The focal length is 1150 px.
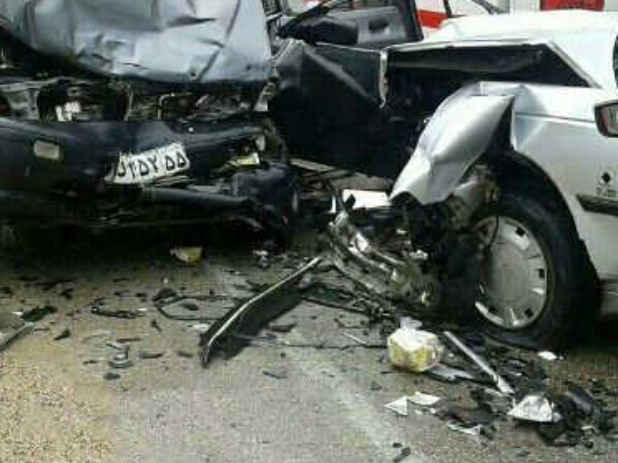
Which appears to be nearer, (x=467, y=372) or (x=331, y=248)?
(x=467, y=372)

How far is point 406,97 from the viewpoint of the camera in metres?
5.27

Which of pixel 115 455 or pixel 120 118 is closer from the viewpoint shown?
pixel 115 455

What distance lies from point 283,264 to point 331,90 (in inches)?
33.2

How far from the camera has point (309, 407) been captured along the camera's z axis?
13.0ft

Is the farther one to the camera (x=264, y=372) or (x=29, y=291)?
(x=29, y=291)

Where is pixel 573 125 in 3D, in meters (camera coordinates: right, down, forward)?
(0.94, -0.38, 4.06)

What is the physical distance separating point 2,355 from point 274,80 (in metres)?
1.77

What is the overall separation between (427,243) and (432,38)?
0.99 meters

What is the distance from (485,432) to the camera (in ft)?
12.4

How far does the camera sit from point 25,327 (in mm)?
4665

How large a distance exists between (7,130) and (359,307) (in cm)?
164

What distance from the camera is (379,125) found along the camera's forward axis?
17.5ft

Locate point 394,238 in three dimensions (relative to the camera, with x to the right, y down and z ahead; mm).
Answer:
(368, 28, 4952)

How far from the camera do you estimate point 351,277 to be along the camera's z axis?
4898 mm

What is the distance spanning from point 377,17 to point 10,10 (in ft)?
7.33

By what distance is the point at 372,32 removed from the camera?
644 cm

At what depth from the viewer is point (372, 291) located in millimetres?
4769

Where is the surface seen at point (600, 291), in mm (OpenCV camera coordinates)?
(1056, 215, 4195)

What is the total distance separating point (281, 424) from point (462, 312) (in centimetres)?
102

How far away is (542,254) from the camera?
13.9 feet
